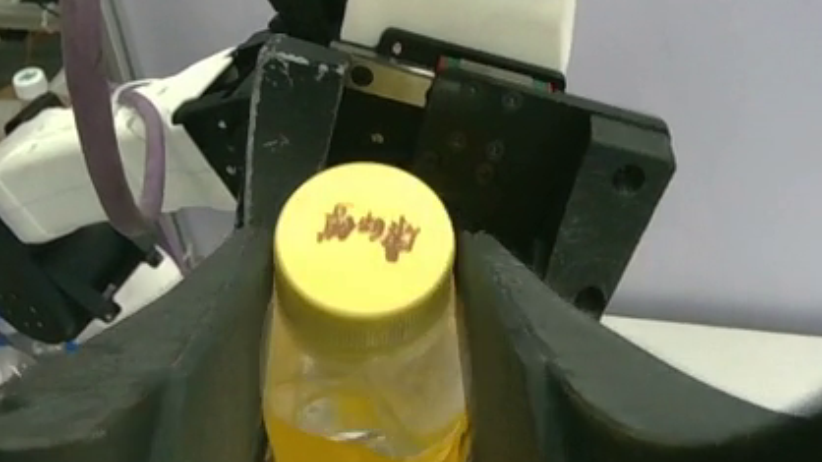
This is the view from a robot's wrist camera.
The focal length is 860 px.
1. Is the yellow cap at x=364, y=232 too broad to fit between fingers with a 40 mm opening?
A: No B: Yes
A
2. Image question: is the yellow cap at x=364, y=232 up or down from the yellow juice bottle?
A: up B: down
A
